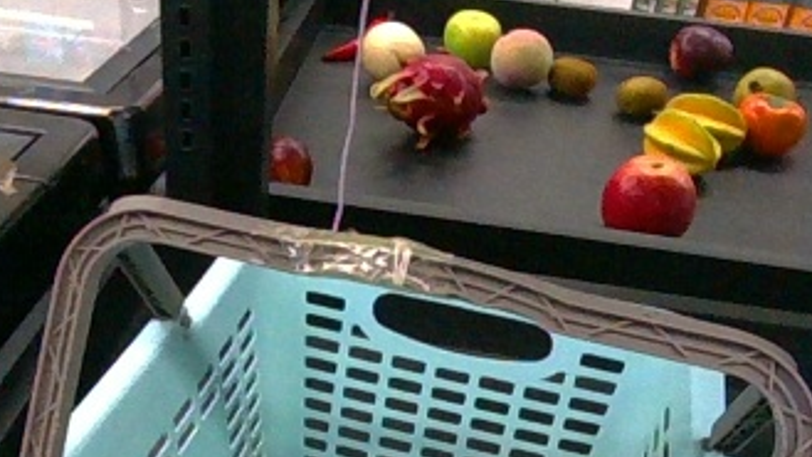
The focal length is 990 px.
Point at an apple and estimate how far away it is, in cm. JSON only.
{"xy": [650, 193], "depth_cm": 101.6}
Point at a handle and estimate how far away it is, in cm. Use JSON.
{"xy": [141, 223], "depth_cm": 37.6}
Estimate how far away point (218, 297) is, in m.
0.539
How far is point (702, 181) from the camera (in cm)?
119.9
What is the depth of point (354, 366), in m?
0.618
